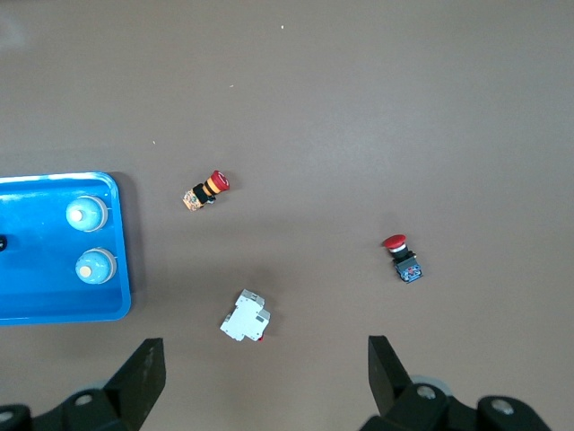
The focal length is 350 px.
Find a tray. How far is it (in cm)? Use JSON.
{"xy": [42, 291], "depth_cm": 64.2}
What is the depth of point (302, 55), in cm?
57.4
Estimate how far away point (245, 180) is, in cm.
60.2
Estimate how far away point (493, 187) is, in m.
0.585
